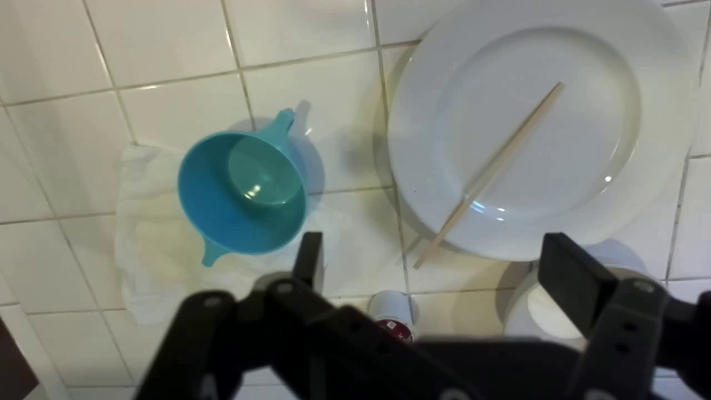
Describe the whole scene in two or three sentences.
A camera looks down on a white tiled surface, with a black gripper along the bottom of the view. A blue-green cup rests on a white sheet on the left, and a thin stick lies across a white plate on the right. Near the gripper are a small white item with a red part and a round white object.

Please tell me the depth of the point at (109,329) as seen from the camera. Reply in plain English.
The point at (109,329) sits about 0.455 metres away.

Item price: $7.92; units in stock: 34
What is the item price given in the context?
The item price is $7.92.

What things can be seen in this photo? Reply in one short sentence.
A blue-green cup, a white plate, a thin stick, a white paper or cloth, a small white-and-red item, a round white object and a black gripper are in view on white tiles.

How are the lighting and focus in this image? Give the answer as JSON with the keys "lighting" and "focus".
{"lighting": "dim and uneven, with bright reflections on shiny surfaces", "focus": "slightly soft"}

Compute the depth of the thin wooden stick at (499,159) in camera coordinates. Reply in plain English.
I'd say 0.319 metres.

